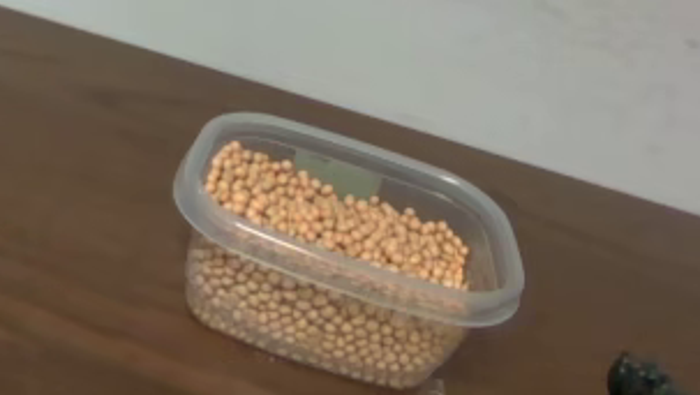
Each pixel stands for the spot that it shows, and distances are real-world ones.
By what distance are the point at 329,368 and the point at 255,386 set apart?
3.9 centimetres

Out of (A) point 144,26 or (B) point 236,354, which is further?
(A) point 144,26

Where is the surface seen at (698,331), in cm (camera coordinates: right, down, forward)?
(21.1, 8.2, 50.8)

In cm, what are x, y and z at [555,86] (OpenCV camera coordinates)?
(15.9, -8.9, 63.2)

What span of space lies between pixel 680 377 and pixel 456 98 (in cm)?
27.0

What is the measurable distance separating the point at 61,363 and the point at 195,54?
356 mm

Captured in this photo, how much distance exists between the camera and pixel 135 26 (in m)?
0.589

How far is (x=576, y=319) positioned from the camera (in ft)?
1.546

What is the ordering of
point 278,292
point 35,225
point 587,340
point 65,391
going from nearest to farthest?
point 65,391 < point 278,292 < point 35,225 < point 587,340

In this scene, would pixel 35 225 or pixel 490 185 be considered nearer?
pixel 35 225

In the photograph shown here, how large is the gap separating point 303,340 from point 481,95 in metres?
0.349

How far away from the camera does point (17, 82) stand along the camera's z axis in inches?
19.20

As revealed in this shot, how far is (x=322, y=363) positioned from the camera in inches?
13.92

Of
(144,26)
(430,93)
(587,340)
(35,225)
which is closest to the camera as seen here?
(35,225)

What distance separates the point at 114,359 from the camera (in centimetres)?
31.7

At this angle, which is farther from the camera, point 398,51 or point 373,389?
point 398,51

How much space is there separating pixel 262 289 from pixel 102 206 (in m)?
0.131

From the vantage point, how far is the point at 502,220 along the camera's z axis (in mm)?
381

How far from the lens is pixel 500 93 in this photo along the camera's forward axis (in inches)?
24.94

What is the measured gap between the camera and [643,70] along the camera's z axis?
2.063ft

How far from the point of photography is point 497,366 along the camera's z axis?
40.8 centimetres

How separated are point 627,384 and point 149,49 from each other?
56.2 cm

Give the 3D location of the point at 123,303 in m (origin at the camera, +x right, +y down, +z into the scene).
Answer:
(-0.108, 0.051, 0.347)
